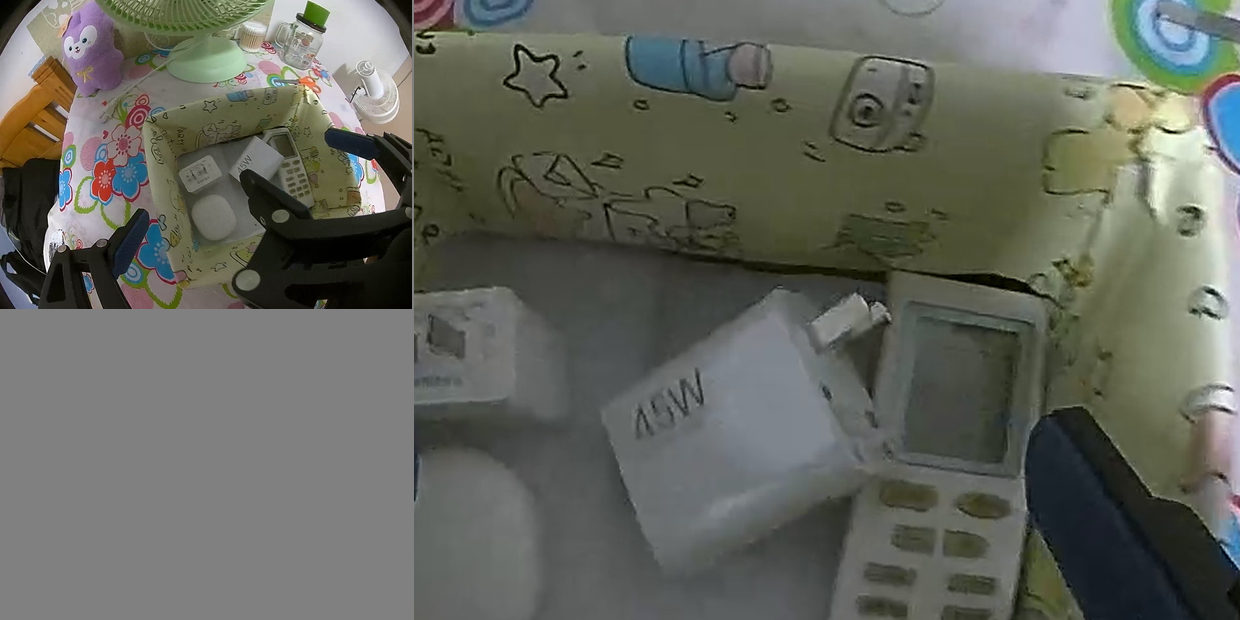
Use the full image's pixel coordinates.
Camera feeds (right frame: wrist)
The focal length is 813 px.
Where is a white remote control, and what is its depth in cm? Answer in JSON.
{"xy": [924, 519], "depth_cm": 17.4}
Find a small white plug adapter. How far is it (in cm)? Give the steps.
Position in the image: (463, 353)
Edge pixels: (466, 289), (466, 423)
Span in pixels = 423 - 289 = 134 px
Actual span ≈ 3.0 cm
Depth = focal length · actual span / span in pixels = 813 · 3.0 / 134 = 18.2 cm
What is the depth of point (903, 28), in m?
0.26
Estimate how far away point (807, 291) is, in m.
0.22
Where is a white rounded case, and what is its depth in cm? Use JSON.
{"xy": [463, 552], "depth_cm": 18.0}
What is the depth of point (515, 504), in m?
0.18
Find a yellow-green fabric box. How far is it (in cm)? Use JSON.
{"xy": [727, 137], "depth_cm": 15.8}
